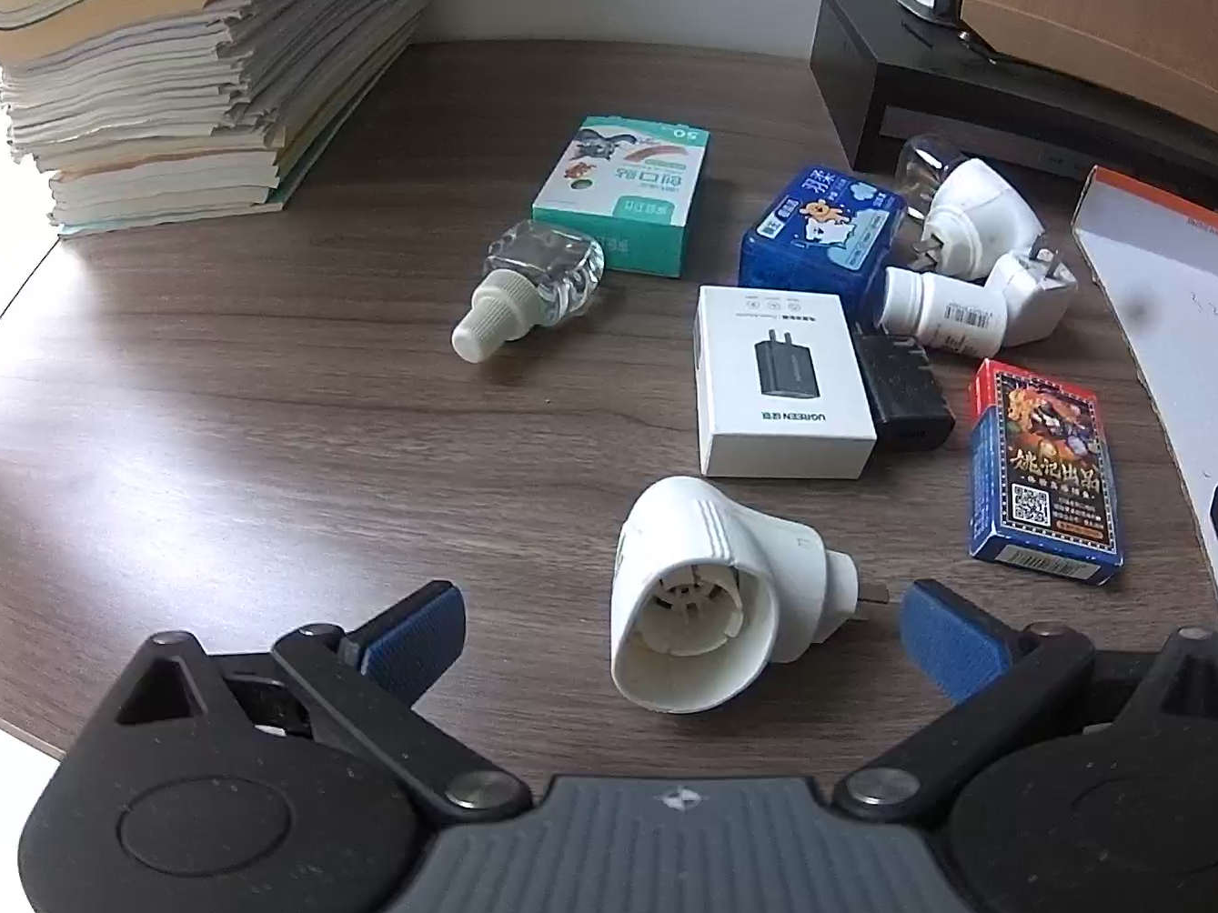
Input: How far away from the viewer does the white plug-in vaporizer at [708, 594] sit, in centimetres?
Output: 17.3 cm
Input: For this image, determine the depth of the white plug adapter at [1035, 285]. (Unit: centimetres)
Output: 27.2 cm
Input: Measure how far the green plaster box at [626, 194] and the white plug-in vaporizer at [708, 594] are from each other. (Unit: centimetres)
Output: 19.7 cm
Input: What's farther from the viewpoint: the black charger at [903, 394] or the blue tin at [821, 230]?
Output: The blue tin
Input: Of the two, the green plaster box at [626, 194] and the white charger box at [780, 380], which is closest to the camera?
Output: The white charger box
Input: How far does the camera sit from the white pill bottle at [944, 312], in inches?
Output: 10.7 in
